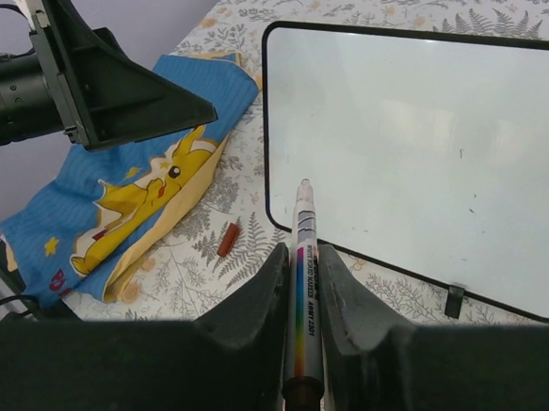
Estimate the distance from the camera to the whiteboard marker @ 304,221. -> 6.6in.
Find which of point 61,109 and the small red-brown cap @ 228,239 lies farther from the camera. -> The small red-brown cap @ 228,239.
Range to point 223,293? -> 18.5in.
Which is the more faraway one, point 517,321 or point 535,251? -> Point 517,321.
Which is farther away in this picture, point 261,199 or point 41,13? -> Point 261,199.
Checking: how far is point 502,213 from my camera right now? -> 11.8in.
